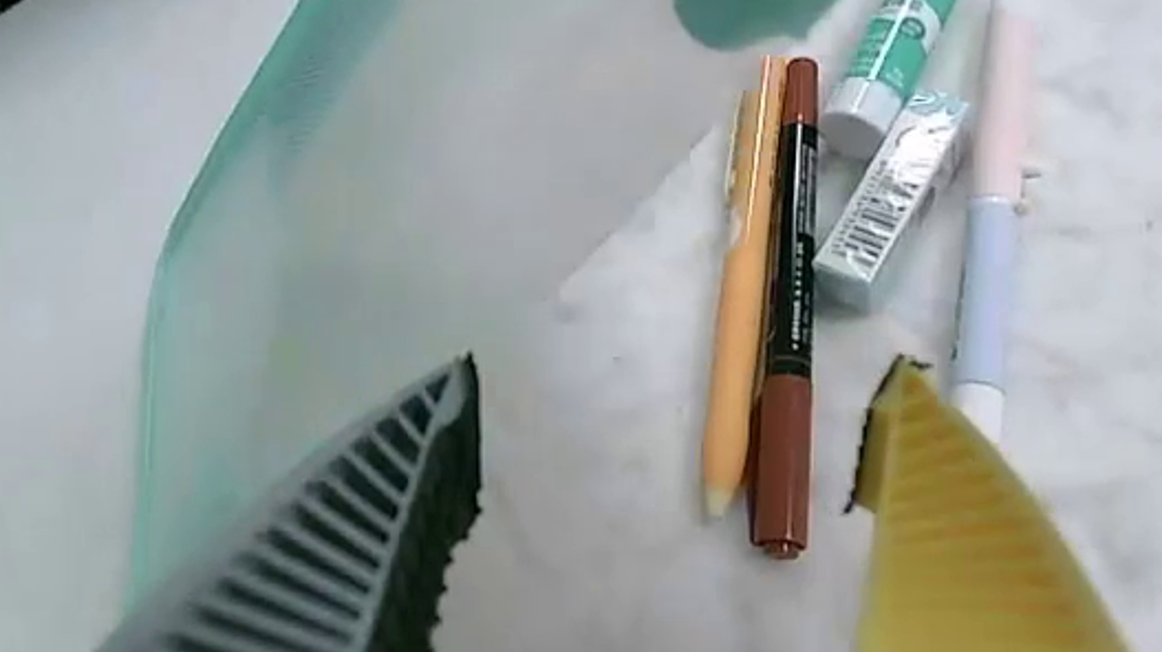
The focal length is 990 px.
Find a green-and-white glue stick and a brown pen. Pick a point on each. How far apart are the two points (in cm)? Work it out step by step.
Green-and-white glue stick: pixel (874, 89), depth ≈ 27.1 cm
Brown pen: pixel (786, 397), depth ≈ 22.7 cm
Difference across the image ≈ 8.4 cm
Depth difference = 27.1 − 22.7 = 4.4 cm
Distance = √(difference across the image² + depth difference²) = √(8.4² + 4.4²) = 9.5 cm
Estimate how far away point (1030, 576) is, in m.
0.09
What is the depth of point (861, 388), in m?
0.24
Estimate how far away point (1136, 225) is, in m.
0.24
